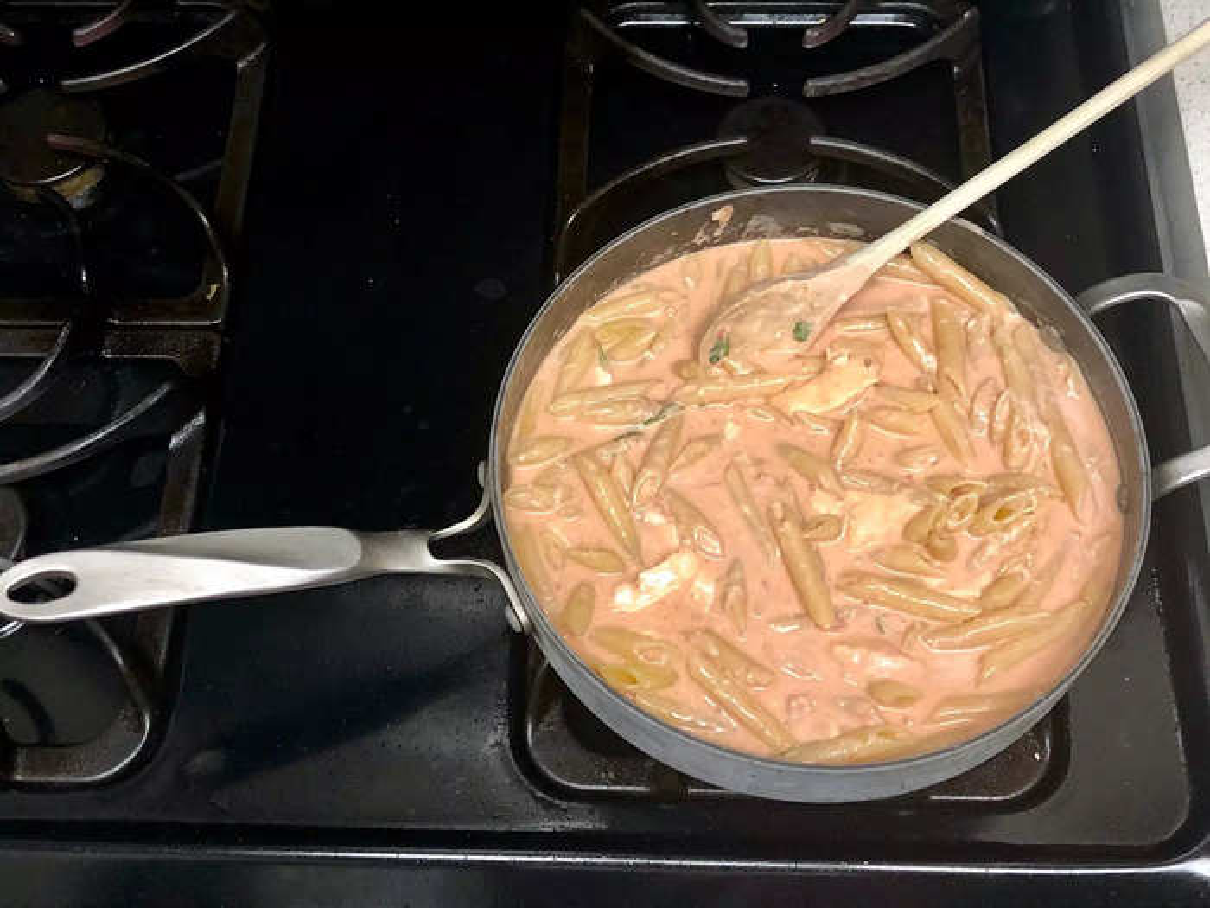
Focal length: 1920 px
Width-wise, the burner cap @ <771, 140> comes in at 0.050m.
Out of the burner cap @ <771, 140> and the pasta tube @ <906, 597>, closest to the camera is the pasta tube.
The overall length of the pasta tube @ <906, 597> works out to 0.057m.
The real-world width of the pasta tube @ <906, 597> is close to 0.013m.
